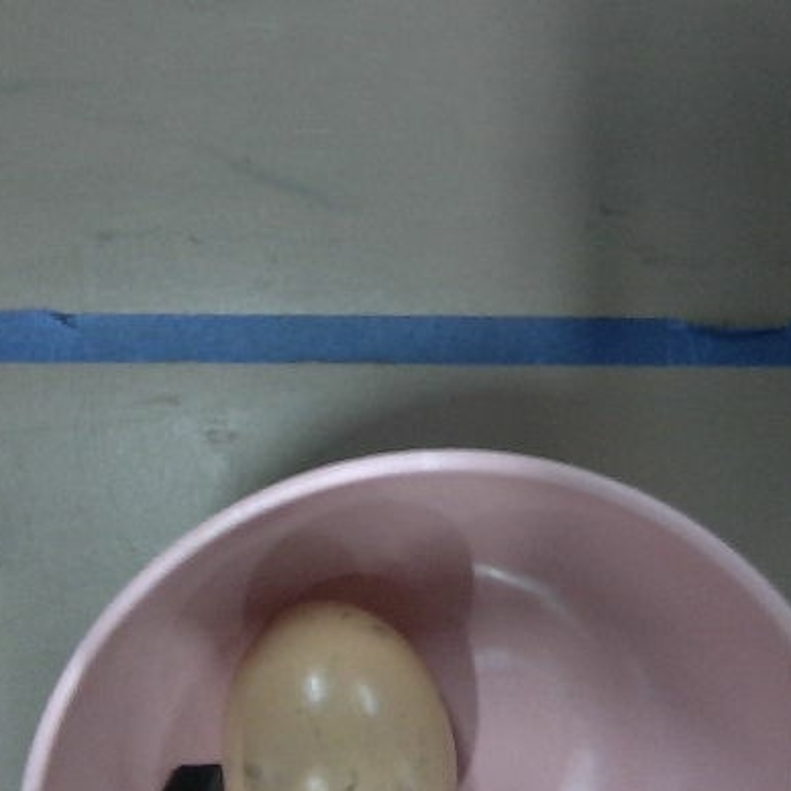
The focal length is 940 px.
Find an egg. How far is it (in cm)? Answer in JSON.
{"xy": [337, 745], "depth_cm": 16.3}
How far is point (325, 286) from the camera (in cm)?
19.0
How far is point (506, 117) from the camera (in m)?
0.186
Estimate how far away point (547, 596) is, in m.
0.187
